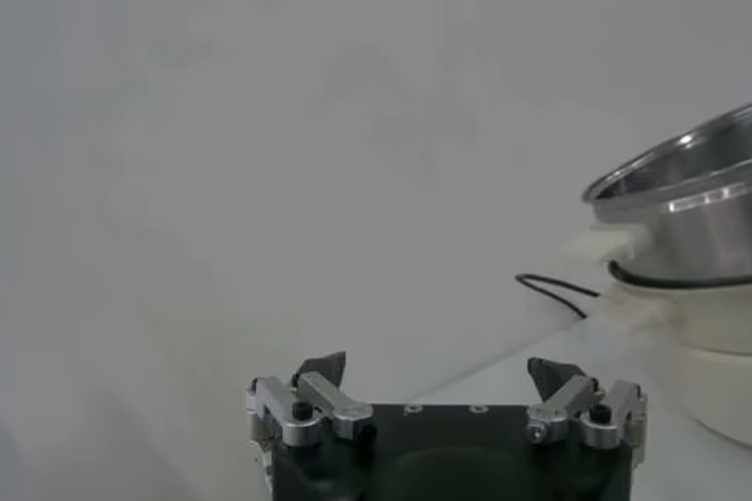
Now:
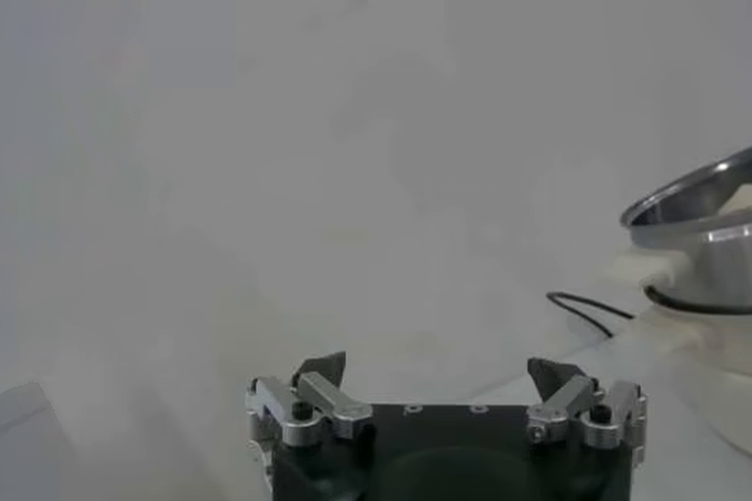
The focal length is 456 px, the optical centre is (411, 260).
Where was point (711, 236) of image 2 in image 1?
[672, 206]
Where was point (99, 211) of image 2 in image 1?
[40, 202]
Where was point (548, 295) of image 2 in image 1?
[517, 277]
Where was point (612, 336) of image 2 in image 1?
[585, 317]
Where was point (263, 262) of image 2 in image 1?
[220, 252]
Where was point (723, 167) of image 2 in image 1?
[687, 139]
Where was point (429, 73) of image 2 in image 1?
[388, 50]
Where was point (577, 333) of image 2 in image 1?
[549, 316]
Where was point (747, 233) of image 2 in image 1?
[707, 201]
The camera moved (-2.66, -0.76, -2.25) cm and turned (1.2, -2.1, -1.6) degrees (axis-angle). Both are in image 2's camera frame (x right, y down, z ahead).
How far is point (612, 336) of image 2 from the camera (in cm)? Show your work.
Match in image 1: (585, 317)
Lens distortion: small
Corrected for the turn = (585, 317) rotated by (-1.2, 2.1, 1.6) degrees = (603, 333)
Shift in x = 603 - 612 = -9 px, too small to triangulate
Depth: about 70.5 cm
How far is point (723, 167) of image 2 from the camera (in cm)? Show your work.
Match in image 1: (687, 139)
Lens distortion: small
Corrected for the turn = (687, 139) rotated by (-1.2, 2.1, 1.6) degrees = (712, 155)
Shift in y = 155 - 167 = -12 px
Pixels from centre = 155 - 260 = -105 px
Depth = (focal length * move down - pixels from centre * move ahead) / shift = (456 * (-0.76) - (-105) * (-2.25)) / (-12) = (-346.56 - 236.25) / (-12) = -582.81 / (-12) = 48.6 cm
